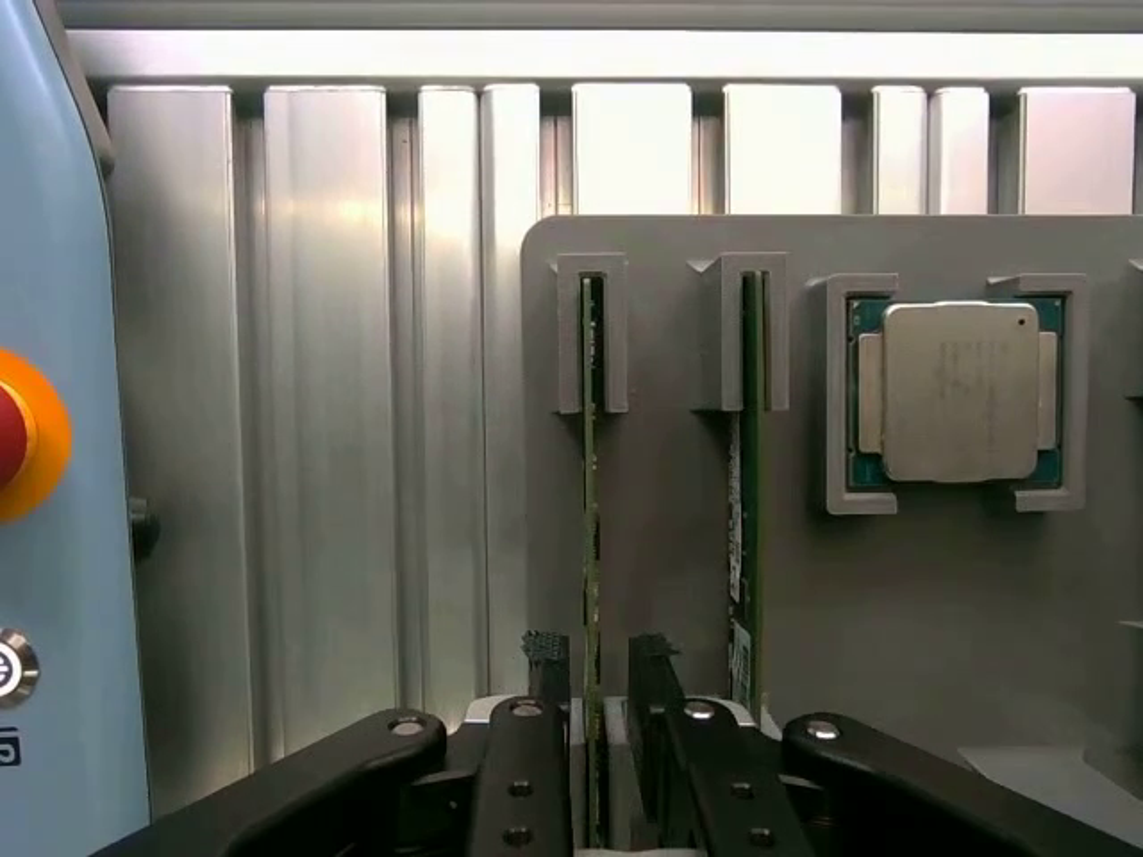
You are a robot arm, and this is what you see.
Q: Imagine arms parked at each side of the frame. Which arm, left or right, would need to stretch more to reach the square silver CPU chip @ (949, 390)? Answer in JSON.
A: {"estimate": "left"}
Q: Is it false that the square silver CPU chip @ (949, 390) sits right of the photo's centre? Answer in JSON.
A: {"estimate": "no"}
